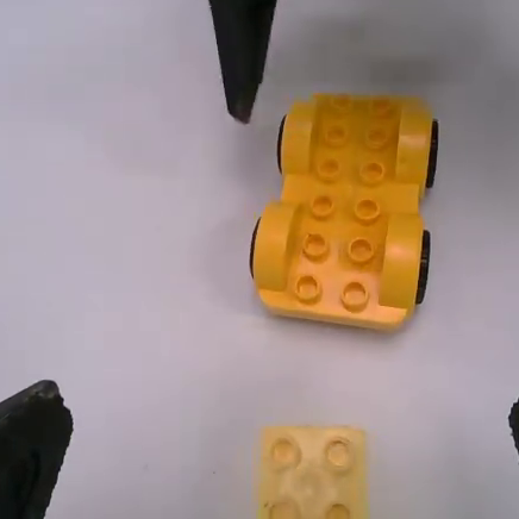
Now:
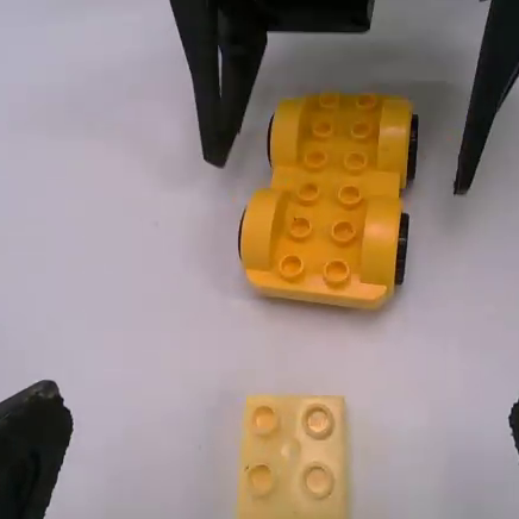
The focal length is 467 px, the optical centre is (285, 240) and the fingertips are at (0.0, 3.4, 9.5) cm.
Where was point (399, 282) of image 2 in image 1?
[419, 302]
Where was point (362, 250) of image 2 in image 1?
[382, 272]
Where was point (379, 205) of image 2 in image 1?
[399, 222]
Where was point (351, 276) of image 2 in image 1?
[370, 299]
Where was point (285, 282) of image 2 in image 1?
[300, 304]
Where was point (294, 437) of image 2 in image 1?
[314, 471]
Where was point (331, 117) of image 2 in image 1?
[345, 122]
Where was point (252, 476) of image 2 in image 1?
[272, 513]
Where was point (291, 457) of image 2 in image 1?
[311, 493]
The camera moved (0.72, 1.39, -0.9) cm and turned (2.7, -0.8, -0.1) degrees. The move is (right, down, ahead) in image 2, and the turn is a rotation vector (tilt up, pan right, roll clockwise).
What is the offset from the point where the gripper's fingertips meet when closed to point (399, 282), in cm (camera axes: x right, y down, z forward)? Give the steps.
Same point in image 1: (419, 302)
Lens distortion: small
With the camera's turn undone = (419, 302) rotated by (-2.7, 0.8, 0.1) degrees = (427, 325)
Parallax in y = 325 - 282 = 43 px
Pixels from centre = 325 - 240 = 85 px
Depth = (focal length × move down - pixels from centre × move ahead) / parallax = (467 × 1.39 - 85 × (-0.9)) / 43 = (649.13 - (-76.5)) / 43 = 725.63 / 43 = 16.9 cm
Right of the camera = (x - centre x) × depth / focal length = (399 - 285) × 16.9 / 467 = 4.1 cm
Down from the camera = (y - centre y) × depth / focal length = (282 - 240) × 16.9 / 467 = 1.5 cm
Offset = (right, down, depth) - fingertips = (4.1, 1.5, 16.9) - (0.0, 3.4, 9.5) = (4.1, -1.9, 7.4) cm
If I closed now, would that point be between the fingertips? no
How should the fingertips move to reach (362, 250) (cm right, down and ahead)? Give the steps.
Same point in image 1: (382, 272)
Lens distortion: small
With the camera's turn undone = (382, 272) rotated by (-2.7, 0.8, 0.1) degrees = (389, 295)
Parallax in y = 295 - 250 = 45 px
Pixels from centre = 295 - 240 = 55 px
Depth = (focal length × move down - pixels from centre × move ahead) / parallax = (467 × 1.39 - 55 × (-0.9)) / 45 = (649.13 - (-49.5)) / 45 = 698.63 / 45 = 15.5 cm
Right of the camera = (x - centre x) × depth / focal length = (362 - 285) × 15.5 / 467 = 2.6 cm
Down from the camera = (y - centre y) × depth / focal length = (250 - 240) × 15.5 / 467 = 0.3 cm
Offset = (right, down, depth) - fingertips = (2.6, 0.3, 15.5) - (0.0, 3.4, 9.5) = (2.6, -3.1, 6.0) cm
If I closed now, would that point be between the fingertips? no
